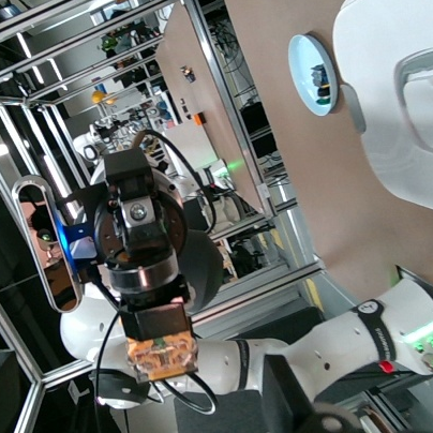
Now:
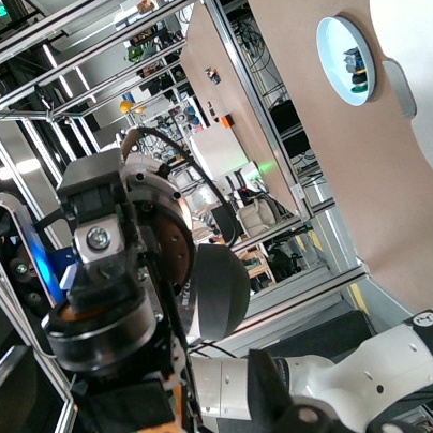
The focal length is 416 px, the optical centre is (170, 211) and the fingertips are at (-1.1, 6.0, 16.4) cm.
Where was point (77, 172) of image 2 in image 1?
[118, 163]
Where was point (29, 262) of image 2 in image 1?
[53, 232]
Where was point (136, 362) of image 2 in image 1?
[166, 291]
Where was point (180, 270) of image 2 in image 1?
[176, 245]
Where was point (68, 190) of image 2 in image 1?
[114, 176]
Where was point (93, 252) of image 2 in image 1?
[135, 220]
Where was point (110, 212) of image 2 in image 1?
[145, 194]
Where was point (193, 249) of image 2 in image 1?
[186, 230]
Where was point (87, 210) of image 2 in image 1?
[127, 192]
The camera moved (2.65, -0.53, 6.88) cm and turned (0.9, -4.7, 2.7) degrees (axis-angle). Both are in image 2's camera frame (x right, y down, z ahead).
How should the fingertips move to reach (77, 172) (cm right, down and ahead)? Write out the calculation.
Same point in image 1: (118, 163)
Lens distortion: small
Corrected for the turn = (118, 163) rotated by (-0.9, 4.7, -2.7) degrees = (150, 172)
Disparity in x = 150 − 77 = 73 px
Pixels from centre = 150 − 170 = -20 px
Depth = (focal length × move right − pixels from centre × move ahead) ÷ disparity = (416 × 2.65 − (-20) × 6.88) ÷ 73 = (1102.4 − (-137.6)) ÷ 73 = 1240 ÷ 73 = 17.0 cm
Right of the camera = (x − centre x) × depth ÷ focal length = (77 − 170) × 17.0 ÷ 416 = -3.8 cm
Down from the camera = (y − centre y) × depth ÷ focal length = (172 − 211) × 17.0 ÷ 416 = -1.6 cm
From the fingertips = (right, down, depth) − fingertips = (-3.8, -1.6, 17.0) − (-1.1, 6.0, 16.4) = (-2.7, -7.6, 0.6) cm
Between the fingers? no
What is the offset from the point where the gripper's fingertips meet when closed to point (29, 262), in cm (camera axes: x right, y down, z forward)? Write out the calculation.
Same point in image 1: (53, 232)
Lens distortion: small
Corrected for the turn = (53, 232) rotated by (-0.9, 4.7, -2.7) degrees = (90, 243)
Disparity in x = 90 − 29 = 61 px
Pixels from centre = 90 − 170 = -80 px
Depth = (focal length × move right − pixels from centre × move ahead) ÷ disparity = (416 × 2.65 − (-80) × 6.88) ÷ 61 = (1102.4 − (-550.4)) ÷ 61 = 1652.8 ÷ 61 = 27.1 cm
Right of the camera = (x − centre x) × depth ÷ focal length = (29 − 170) × 27.1 ÷ 416 = -9.2 cm
Down from the camera = (y − centre y) × depth ÷ focal length = (262 − 211) × 27.1 ÷ 416 = 3.3 cm
From the fingertips = (right, down, depth) − fingertips = (-9.2, 3.3, 27.1) − (-1.1, 6.0, 16.4) = (-8.1, -2.7, 10.7) cm
Between the fingers? no
